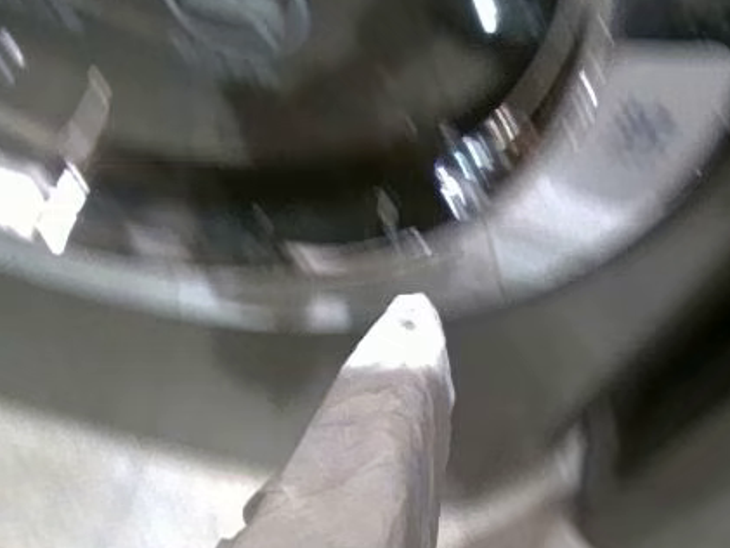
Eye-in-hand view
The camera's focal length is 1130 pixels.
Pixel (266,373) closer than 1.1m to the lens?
Yes.
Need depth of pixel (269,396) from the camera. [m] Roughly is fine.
Estimated at 0.70m.
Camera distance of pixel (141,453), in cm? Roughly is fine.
92cm.
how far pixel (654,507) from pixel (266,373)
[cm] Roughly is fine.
About 31cm, straight-line.
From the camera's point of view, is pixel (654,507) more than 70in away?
No.
